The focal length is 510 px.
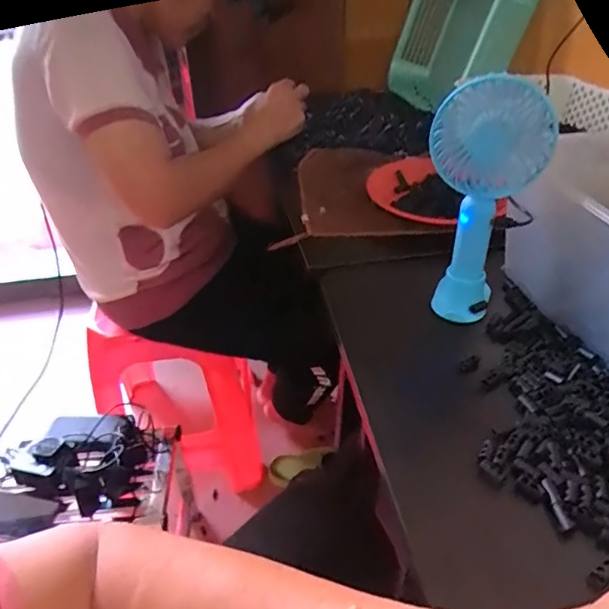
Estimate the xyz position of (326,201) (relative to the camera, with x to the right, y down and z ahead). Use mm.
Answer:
(33, -151, 747)

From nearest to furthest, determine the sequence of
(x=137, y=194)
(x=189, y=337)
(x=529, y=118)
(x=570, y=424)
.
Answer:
(x=570, y=424)
(x=529, y=118)
(x=137, y=194)
(x=189, y=337)

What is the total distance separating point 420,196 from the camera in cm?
72.6

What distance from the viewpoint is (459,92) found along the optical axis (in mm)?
442

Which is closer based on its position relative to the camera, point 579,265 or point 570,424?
point 570,424

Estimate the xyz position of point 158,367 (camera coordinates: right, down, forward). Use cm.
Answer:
(-42.3, 18.1, 146.3)

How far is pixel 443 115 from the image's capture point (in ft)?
1.50

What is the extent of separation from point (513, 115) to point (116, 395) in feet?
2.95

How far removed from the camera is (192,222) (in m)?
0.86

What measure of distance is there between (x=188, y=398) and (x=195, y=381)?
5.8 cm

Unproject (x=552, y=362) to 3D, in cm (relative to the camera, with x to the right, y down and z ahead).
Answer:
(21.5, 5.1, 43.9)

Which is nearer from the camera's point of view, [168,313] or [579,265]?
[579,265]

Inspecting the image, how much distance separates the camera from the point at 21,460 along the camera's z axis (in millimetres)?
835

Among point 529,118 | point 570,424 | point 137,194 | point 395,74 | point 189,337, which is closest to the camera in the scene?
point 570,424

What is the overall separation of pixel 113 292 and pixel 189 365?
0.64 metres

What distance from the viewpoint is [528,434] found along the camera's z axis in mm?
384

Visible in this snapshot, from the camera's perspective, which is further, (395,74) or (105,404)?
(395,74)

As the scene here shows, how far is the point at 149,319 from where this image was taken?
91.2cm

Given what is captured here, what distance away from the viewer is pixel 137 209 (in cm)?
90.6

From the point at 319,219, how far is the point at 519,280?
0.901ft

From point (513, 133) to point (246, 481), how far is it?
3.303 ft

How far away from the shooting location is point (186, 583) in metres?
0.26

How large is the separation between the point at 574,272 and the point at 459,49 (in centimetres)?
102.3
